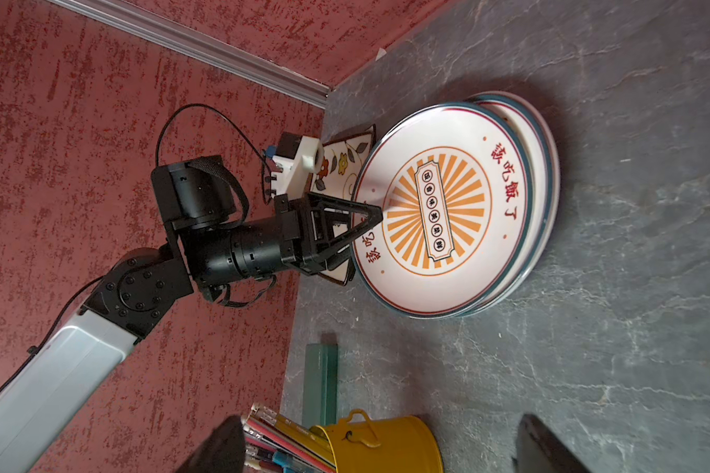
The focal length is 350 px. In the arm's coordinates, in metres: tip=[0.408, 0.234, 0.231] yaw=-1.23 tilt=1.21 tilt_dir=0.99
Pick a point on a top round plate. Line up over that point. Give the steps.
Top round plate: at (443, 210)
Going straight down, the gripper lands at: (687, 407)
Offset right in the image ≈ -0.141 m
Offset up in the image ≈ 0.165 m
Image right, in the arm's axes = (cos(yaw), sin(yaw)) = (cos(-1.23), sin(-1.23)) = (0.334, -0.942)
Image up, in the arm's axes = (-sin(yaw), cos(yaw)) = (0.942, 0.334)
Move = offset right × image right + offset up × image up = -0.141 × (0.334, -0.942) + 0.165 × (0.942, 0.334) = (0.108, 0.188) m
New position = tip + move = (0.408, 0.234) + (0.108, 0.188) = (0.516, 0.422) m
Length of the move = √(0.108² + 0.188²) = 0.217 m
Already lined up (within 0.02 m)? 0.217 ≥ 0.02, so no
